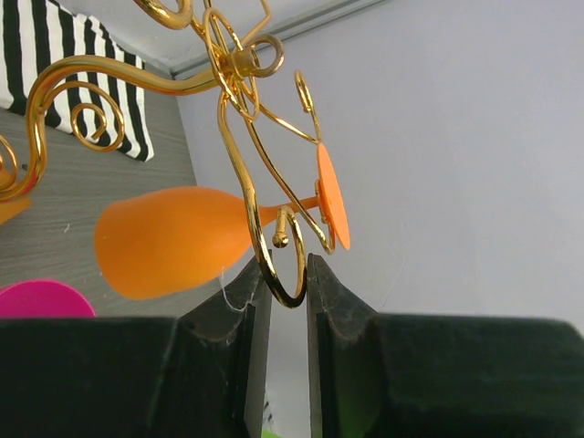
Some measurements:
Operator: Point (127, 272) is it farther from camera than point (297, 338)? Write 1 for yes and 0 for no.
Robot: 0
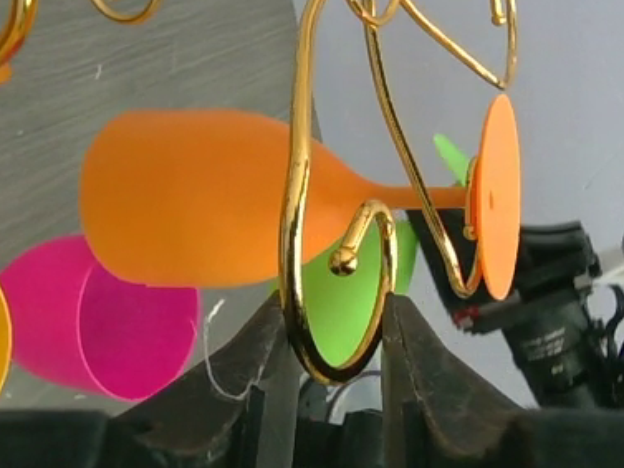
Operator: Point (9, 351) is it farther from camera than point (532, 15)? Write 1 for yes and 0 for no.
Robot: 0
